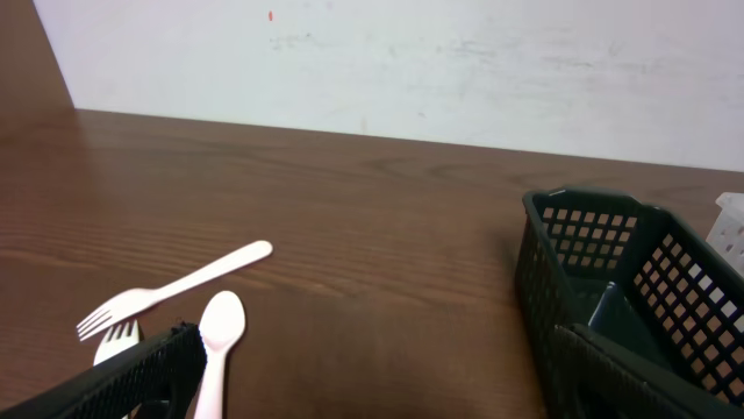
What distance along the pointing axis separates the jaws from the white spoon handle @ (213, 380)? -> around 10.8 centimetres
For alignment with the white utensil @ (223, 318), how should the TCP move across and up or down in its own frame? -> 11.8 centimetres to the left; 13.4 centimetres down
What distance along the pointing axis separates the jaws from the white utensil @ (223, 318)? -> around 15.8 centimetres
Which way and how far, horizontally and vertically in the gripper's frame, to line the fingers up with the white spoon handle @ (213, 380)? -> 11.0 centimetres to the left; 14.4 centimetres down
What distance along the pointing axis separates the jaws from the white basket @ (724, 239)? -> around 22.5 centimetres
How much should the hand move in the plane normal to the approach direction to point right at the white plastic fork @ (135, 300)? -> 19.3 centimetres to the left; 12.7 centimetres down
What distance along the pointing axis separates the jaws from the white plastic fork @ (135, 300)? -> around 16.9 centimetres
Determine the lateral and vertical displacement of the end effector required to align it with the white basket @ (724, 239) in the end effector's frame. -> 32.0 centimetres to the right; 10.2 centimetres down
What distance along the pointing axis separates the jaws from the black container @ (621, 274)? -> around 21.7 centimetres
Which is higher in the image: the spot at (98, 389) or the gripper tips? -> the gripper tips
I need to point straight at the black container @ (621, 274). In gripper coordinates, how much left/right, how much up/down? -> 23.0 centimetres to the right; 13.4 centimetres down
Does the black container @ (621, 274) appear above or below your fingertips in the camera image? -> above
